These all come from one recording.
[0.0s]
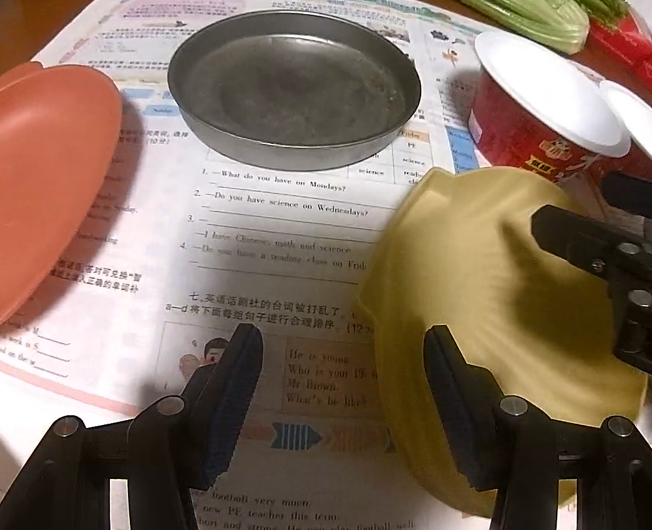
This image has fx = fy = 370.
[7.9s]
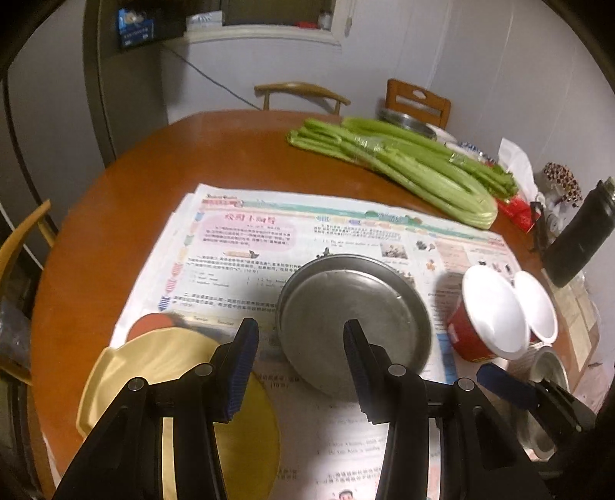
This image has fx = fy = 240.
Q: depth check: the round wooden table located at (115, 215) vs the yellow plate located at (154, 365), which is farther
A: The round wooden table.
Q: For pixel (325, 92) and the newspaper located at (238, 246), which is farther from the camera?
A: Pixel (325, 92) is further away.
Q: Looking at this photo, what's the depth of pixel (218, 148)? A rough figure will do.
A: 0.37 metres, roughly.
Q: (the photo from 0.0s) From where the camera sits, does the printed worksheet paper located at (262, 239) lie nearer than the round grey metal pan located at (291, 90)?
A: Yes.
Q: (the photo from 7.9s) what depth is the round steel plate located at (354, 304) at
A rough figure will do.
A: It's about 0.22 metres away.
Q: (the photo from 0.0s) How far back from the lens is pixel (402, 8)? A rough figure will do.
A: I'd estimate 0.27 metres.
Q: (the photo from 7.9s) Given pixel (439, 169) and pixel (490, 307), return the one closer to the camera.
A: Going with pixel (490, 307).
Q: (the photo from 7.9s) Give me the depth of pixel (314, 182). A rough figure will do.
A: That's 0.33 metres.
